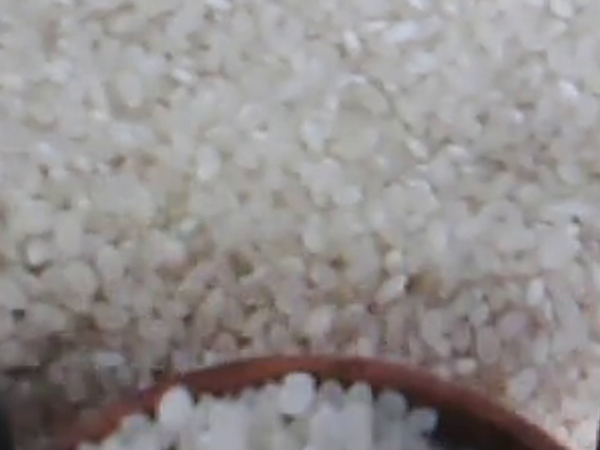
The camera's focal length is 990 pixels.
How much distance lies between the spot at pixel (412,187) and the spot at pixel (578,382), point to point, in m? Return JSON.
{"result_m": 0.039}
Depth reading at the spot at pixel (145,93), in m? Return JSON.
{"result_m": 0.134}
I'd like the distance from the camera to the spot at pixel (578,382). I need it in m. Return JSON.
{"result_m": 0.146}
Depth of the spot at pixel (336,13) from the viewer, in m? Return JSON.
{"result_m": 0.139}
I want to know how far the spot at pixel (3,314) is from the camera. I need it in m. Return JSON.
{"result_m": 0.129}
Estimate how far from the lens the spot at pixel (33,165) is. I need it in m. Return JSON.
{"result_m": 0.130}
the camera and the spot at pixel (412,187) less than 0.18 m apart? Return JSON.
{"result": true}
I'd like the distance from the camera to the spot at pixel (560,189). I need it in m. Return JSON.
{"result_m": 0.146}
